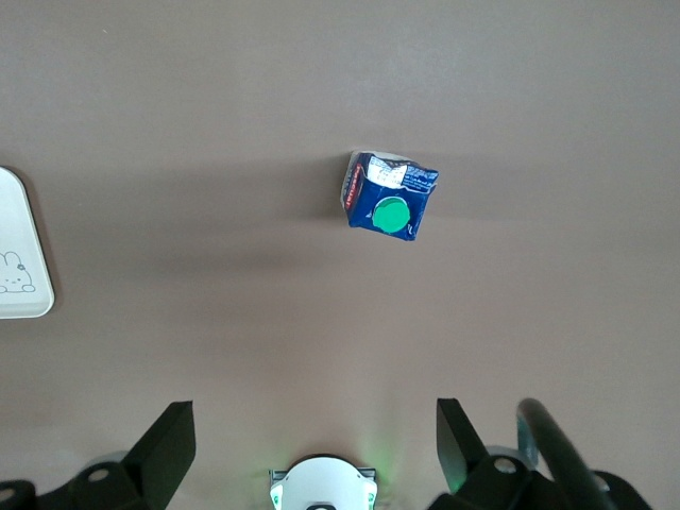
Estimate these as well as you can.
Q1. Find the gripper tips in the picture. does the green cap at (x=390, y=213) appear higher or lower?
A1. higher

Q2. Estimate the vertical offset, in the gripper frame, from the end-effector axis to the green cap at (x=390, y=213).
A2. 7.4 cm up

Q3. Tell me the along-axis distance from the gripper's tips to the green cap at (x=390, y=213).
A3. 21.7 cm

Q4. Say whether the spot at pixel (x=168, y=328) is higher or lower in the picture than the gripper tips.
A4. higher

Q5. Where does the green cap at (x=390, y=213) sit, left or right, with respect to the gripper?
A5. right

